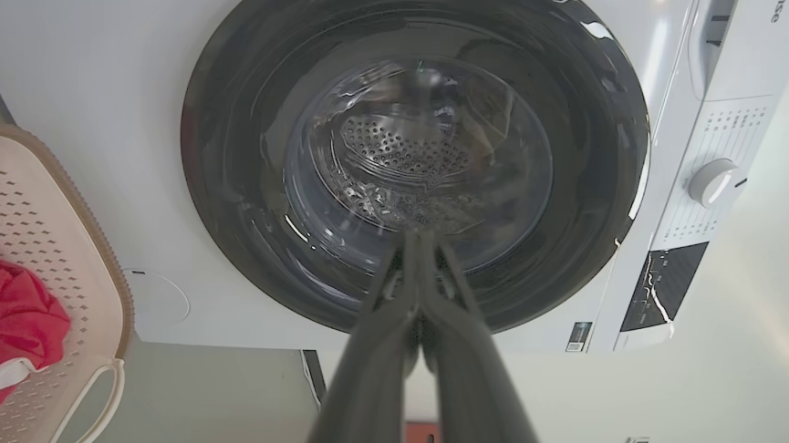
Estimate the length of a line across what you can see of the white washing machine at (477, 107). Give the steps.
Real size: about 83.2 cm
Opposite edges: (7, 107), (772, 107)
Size in the image = 772 - 7 = 765 px
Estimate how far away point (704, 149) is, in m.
0.484
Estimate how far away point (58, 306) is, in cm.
48.2
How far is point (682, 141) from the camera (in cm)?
47.9
